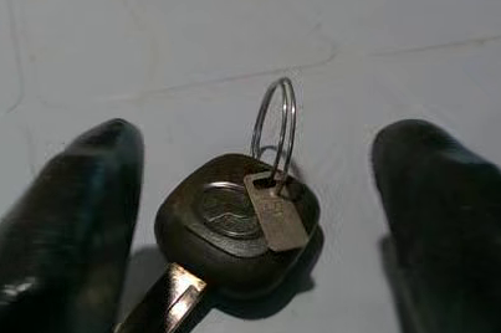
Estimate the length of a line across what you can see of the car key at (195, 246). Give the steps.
True size ≈ 2.9 cm
Edges: (157, 211), (253, 299)
Size in the image = √((253 − 157)² + (299 − 211)²) = 130 px
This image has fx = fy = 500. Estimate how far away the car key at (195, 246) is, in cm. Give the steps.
Depth = focal length × true size ÷ size in the image = 500 × 2.9 ÷ 130 = 11.2 cm
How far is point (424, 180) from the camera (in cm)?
8.6
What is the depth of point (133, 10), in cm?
21.1
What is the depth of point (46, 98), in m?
0.17
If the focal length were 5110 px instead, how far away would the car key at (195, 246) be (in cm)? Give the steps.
Depth = focal length × true size ÷ size in the image = 5110 × 2.9 ÷ 130 = 114.0 cm
